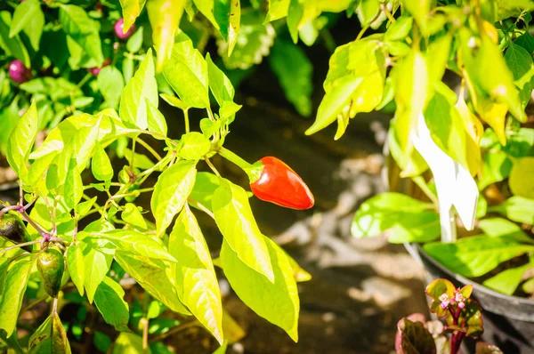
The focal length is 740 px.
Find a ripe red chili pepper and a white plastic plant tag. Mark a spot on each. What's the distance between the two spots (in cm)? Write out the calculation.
Ripe red chili pepper: pixel (280, 185), depth ≈ 35.2 cm
White plastic plant tag: pixel (448, 183), depth ≈ 34.9 cm
Difference in the image plane ≈ 7.9 cm
Depth difference = 35.2 - 34.9 = 0.3 cm
Straight-line distance = sqrt(difference in the image plane^2 + depth difference^2) = sqrt(7.9^2 + 0.3^2) = 7.9 cm
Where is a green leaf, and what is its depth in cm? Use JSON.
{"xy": [196, 273], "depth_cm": 34.9}
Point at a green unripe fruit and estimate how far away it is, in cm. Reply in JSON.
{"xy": [51, 270], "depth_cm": 32.6}
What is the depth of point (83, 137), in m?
0.329
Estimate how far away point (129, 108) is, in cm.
35.6
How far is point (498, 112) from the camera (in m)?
0.301
